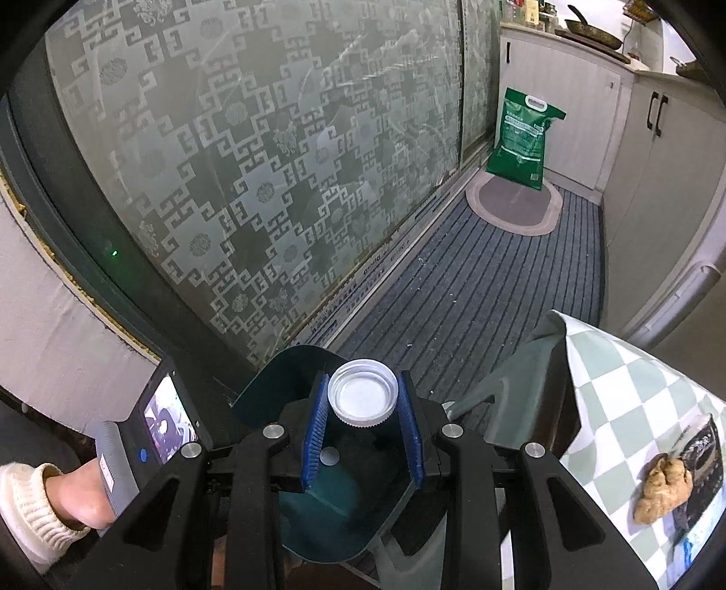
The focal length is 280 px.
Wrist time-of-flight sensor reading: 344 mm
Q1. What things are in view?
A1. A gripper holding a round white lid, a dark green plastic chair or bin, a checkered tablecloth, a green bag, a small mat, cabinets, a frying pan and a patterned glass panel.

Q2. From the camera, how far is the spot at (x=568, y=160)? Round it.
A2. It's roughly 85 cm from the lens.

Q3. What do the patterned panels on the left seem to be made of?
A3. They seem to be made of frosted or patterned glass.

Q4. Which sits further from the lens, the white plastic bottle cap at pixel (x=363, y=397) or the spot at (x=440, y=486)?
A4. That would be the white plastic bottle cap at pixel (x=363, y=397).

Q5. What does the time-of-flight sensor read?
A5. 344 mm

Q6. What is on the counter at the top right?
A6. There is a dark frying pan there, among other kitchen items.

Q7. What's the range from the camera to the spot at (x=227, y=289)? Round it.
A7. It's 35 cm away.

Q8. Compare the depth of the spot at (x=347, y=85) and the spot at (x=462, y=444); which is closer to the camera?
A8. The spot at (x=462, y=444) is in front.

